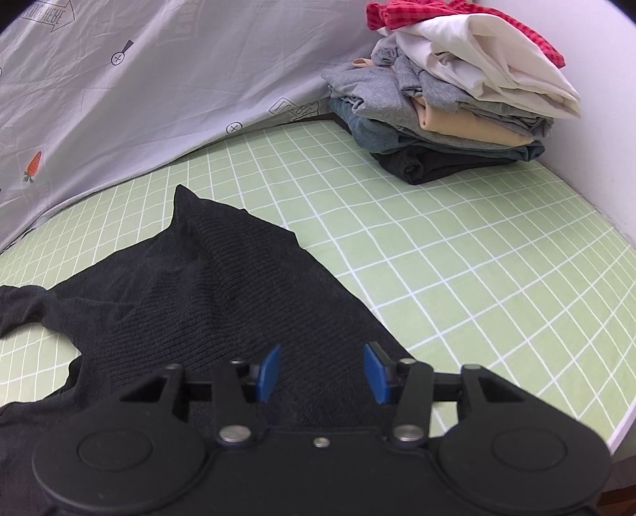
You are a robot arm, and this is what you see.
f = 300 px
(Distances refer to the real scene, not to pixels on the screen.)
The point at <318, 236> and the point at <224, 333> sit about 14.4cm from each other.
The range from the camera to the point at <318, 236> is 31.5cm.
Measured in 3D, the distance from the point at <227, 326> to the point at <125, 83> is 48.3cm.
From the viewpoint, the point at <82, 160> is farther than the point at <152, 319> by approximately 16.9cm.
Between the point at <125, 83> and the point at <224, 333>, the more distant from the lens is the point at <125, 83>.
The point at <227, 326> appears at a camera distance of 23.4cm.
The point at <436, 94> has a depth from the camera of 26.9cm.
